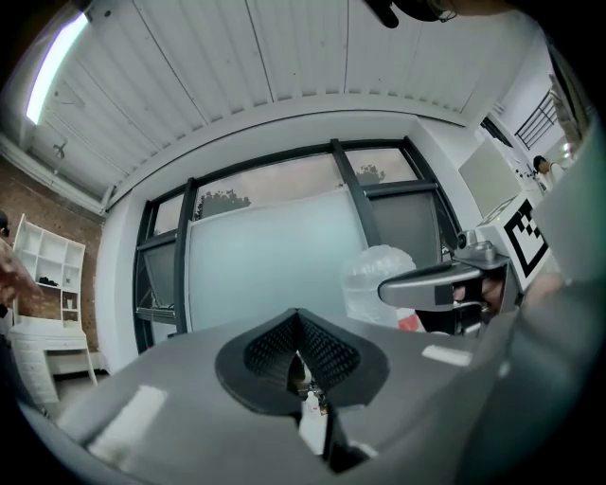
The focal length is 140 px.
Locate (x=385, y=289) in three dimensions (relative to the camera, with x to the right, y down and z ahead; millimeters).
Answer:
(89, 51, 131)

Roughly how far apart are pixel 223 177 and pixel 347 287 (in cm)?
168.8

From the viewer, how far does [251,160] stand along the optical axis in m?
1.411

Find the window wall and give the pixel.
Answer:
(276, 255)

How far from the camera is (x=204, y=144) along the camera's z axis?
3.736 ft

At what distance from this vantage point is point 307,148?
137.2 centimetres

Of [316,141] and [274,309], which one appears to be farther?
[316,141]

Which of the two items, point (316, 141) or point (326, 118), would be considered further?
point (316, 141)

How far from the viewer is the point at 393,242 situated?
1.060 meters

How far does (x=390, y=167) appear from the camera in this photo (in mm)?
1282

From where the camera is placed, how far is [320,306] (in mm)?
985

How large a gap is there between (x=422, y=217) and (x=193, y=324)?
2340 millimetres

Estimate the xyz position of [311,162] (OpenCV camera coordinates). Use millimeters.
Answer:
(115, -805, 1369)

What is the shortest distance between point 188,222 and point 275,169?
1077mm

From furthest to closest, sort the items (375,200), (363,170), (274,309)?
(363,170), (375,200), (274,309)

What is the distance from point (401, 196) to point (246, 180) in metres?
1.541

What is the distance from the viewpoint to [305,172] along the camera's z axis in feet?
4.381

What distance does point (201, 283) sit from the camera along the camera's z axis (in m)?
1.119
